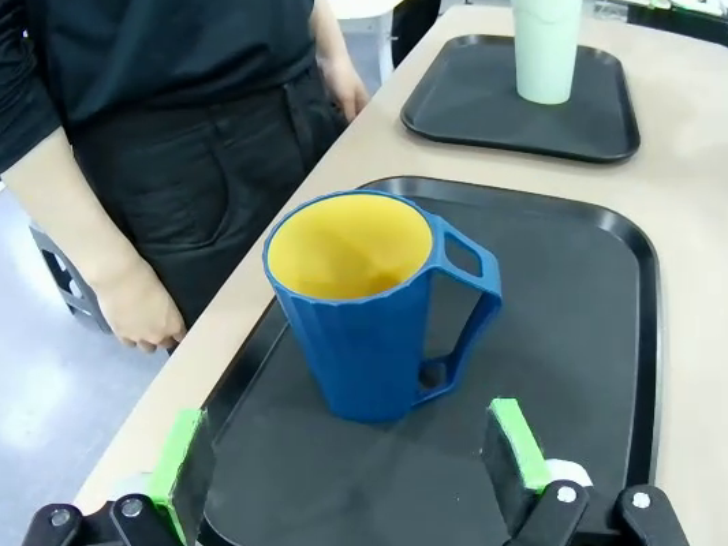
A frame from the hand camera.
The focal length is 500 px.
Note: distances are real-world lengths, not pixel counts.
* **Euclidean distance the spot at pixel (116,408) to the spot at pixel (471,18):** 135 centimetres
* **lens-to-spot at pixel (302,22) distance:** 45 centimetres
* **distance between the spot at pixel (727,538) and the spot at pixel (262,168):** 49 centimetres
